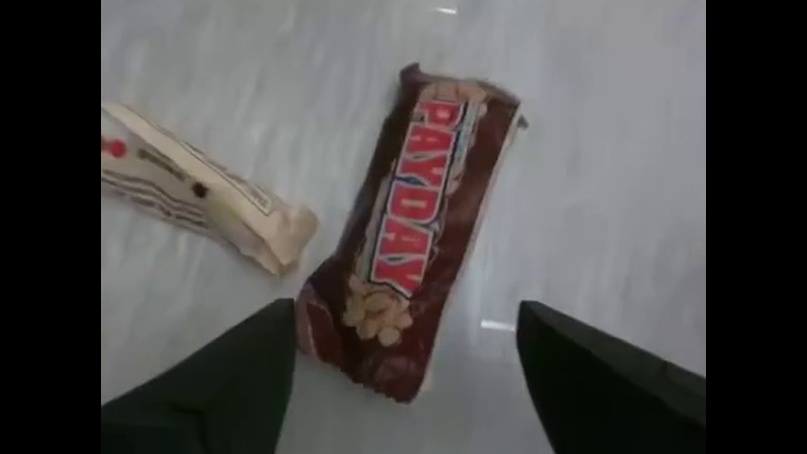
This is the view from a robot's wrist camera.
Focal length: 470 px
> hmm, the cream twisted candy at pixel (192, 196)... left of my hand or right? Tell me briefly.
Left, judging by the image.
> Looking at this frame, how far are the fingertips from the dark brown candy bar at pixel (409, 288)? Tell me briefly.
Roughly 10 mm.
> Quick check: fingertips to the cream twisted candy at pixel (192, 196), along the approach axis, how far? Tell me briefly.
Looks like 26 mm.
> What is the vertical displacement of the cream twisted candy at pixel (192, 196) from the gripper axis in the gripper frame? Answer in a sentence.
The cream twisted candy at pixel (192, 196) is 23 mm up.
